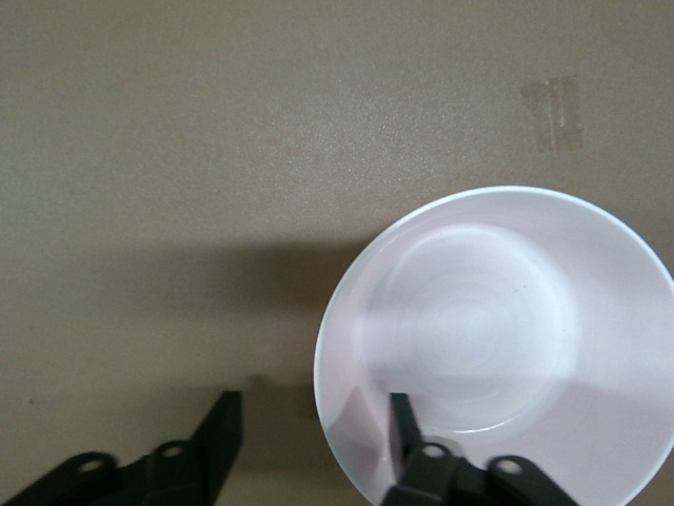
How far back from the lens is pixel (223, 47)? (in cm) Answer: about 16.1 centimetres
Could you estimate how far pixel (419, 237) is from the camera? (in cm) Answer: about 16.4 centimetres
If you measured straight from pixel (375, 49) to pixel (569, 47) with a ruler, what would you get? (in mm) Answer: about 76 millimetres
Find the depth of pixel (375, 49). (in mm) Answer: about 160 millimetres
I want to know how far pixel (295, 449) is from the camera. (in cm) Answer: about 18.1 centimetres
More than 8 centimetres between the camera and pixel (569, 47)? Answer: yes
